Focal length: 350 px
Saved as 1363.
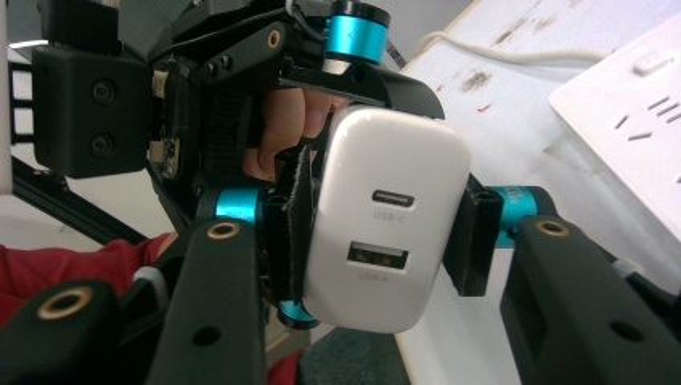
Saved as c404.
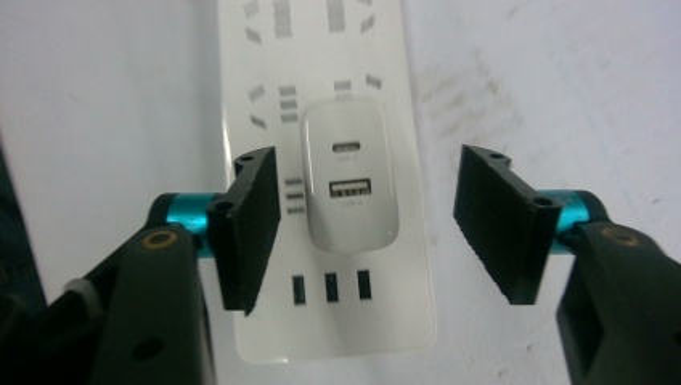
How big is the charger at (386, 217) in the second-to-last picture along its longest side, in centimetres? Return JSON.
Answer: {"answer_cm": 5.8}
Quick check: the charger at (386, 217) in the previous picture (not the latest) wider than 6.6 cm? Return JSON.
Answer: {"answer": false}
